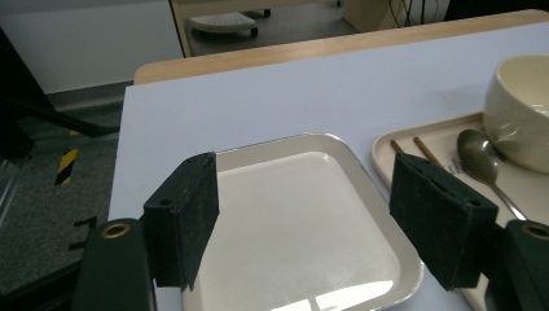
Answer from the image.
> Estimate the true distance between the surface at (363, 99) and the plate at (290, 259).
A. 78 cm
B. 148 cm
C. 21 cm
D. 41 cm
C. 21 cm
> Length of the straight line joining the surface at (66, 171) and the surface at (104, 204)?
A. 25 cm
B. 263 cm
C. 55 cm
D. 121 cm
A. 25 cm
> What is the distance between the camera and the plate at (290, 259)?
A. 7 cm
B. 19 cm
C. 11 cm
B. 19 cm
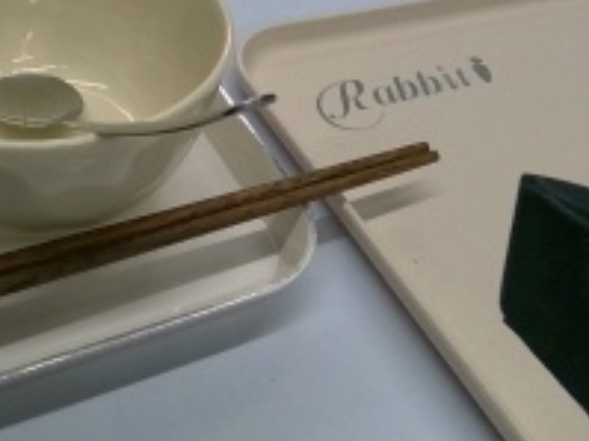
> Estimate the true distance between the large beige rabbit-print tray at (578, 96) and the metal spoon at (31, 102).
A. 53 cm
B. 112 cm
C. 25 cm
C. 25 cm
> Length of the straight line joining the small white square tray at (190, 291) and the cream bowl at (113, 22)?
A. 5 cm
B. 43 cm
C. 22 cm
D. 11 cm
D. 11 cm
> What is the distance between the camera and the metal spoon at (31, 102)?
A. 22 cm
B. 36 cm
A. 22 cm
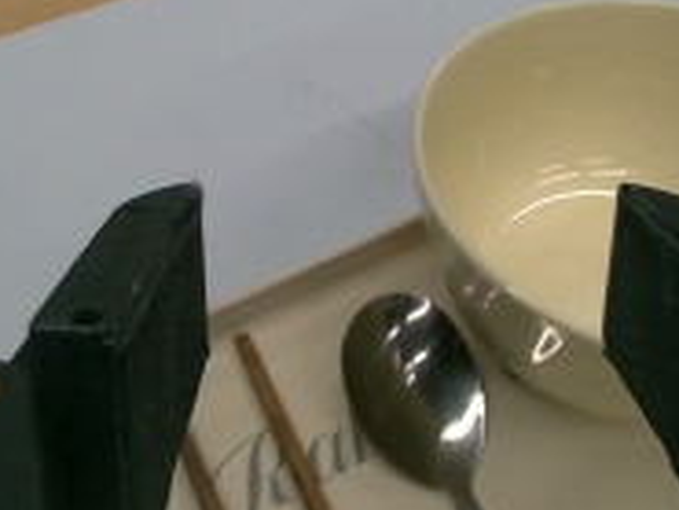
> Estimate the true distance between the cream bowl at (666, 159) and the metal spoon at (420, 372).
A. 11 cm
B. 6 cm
A. 11 cm
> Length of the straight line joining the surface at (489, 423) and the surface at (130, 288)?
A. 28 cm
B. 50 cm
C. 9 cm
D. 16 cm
D. 16 cm
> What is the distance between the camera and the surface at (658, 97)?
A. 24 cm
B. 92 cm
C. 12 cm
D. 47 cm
A. 24 cm
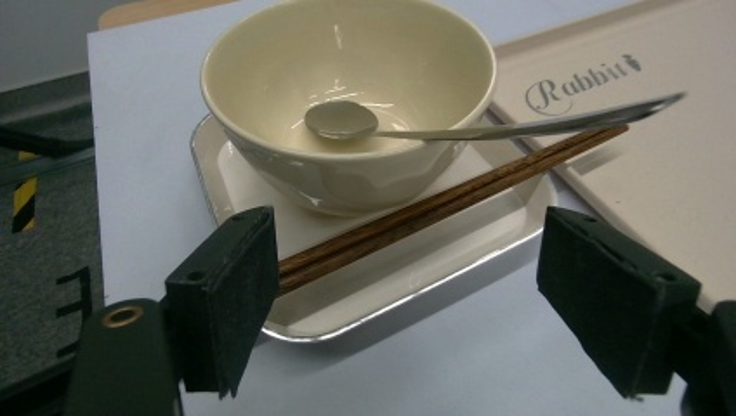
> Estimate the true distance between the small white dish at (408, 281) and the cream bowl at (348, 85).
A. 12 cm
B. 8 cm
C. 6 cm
A. 12 cm
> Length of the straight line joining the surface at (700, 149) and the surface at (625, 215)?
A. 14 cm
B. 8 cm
B. 8 cm
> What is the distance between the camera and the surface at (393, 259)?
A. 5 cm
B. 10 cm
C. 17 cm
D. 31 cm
C. 17 cm
